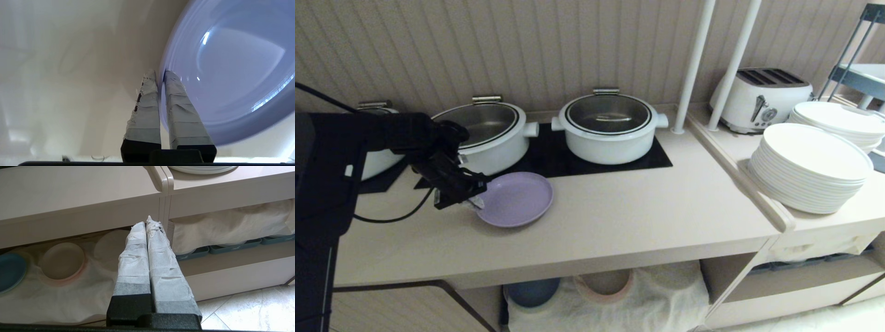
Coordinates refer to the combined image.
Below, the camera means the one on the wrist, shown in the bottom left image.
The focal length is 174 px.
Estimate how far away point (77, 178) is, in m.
0.481
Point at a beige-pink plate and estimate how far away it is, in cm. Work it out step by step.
Pixel: (61, 261)
Edge pixels: (43, 272), (82, 250)
Apparent span = √((82 - 43)² + (272 - 250)²) = 45 px
True span ≈ 19.3 cm
Depth = focal length × true span / apparent span = 174 × 19.3 / 45 = 74.6 cm
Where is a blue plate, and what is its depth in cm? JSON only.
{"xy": [1, 272], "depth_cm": 78.1}
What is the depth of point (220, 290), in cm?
99.2
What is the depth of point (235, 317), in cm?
101.6
